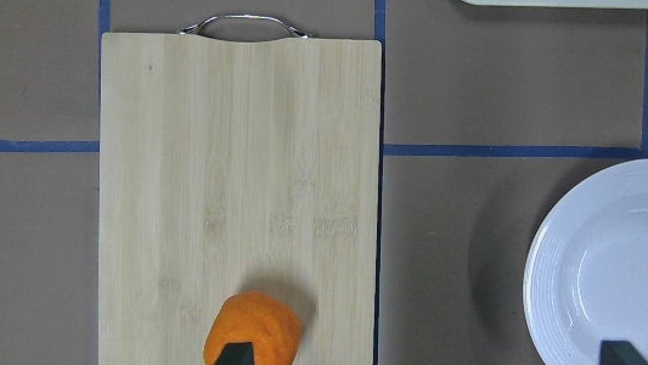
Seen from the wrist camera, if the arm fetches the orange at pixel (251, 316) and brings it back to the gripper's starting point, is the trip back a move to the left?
No.

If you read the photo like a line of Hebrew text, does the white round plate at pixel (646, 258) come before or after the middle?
Before.

